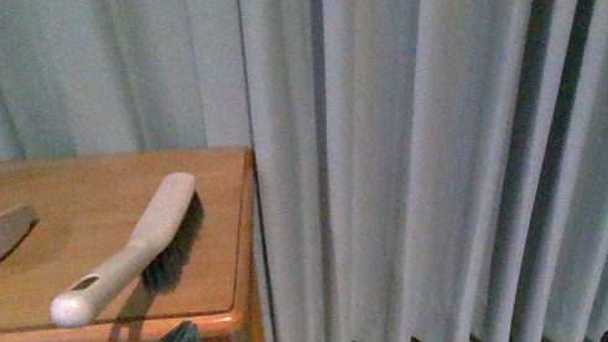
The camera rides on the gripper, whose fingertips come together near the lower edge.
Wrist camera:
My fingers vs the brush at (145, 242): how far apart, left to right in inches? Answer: Left 7.1 inches
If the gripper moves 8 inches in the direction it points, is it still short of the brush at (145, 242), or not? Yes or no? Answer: Yes
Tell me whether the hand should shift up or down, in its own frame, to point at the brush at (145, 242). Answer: Down
